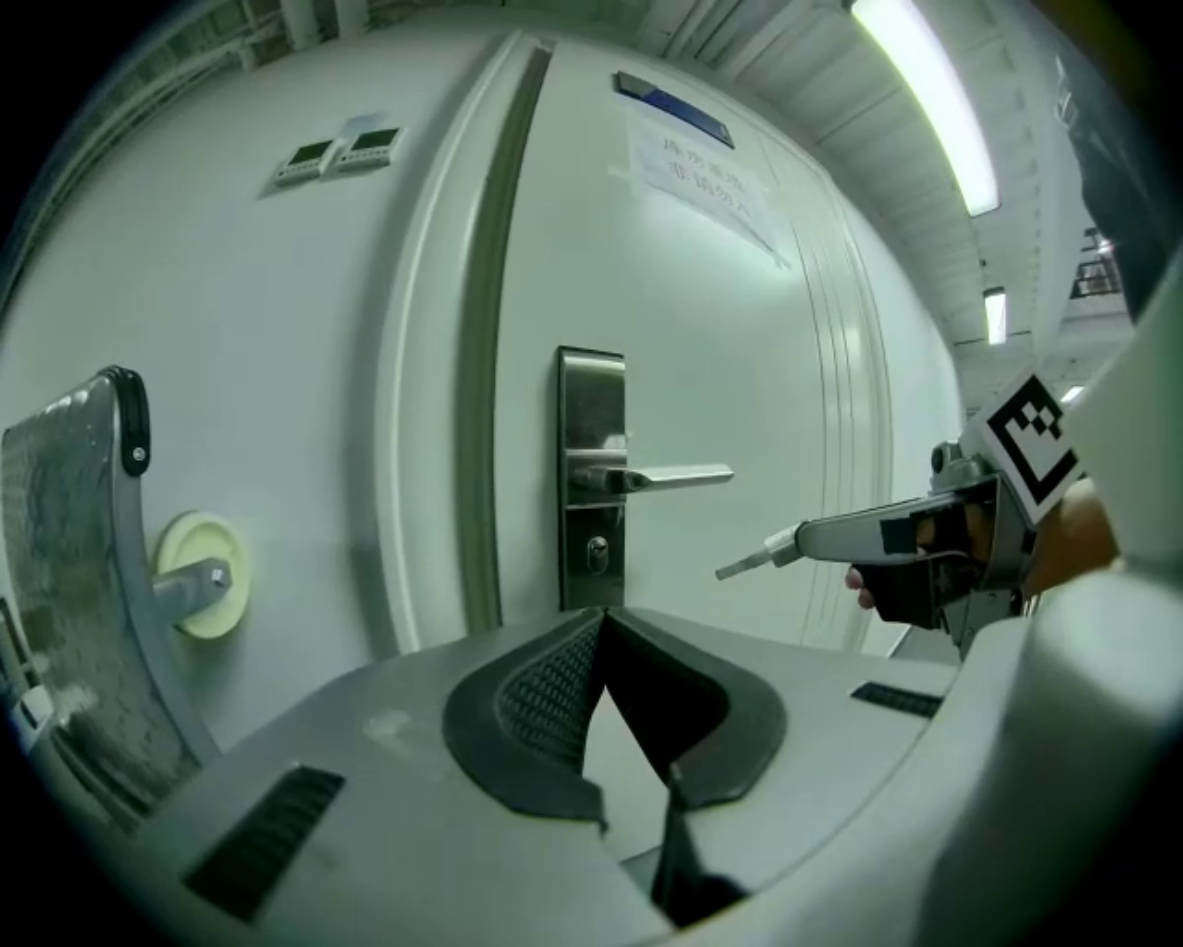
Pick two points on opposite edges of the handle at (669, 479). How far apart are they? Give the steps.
Actual size ≈ 15.1 cm
Edges: (573, 481), (731, 478)
Apparent size = √((731 − 573)² + (481 − 478)²) = 158 px
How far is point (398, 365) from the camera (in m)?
0.217
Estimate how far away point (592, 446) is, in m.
0.263
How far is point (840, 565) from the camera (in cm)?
49.8
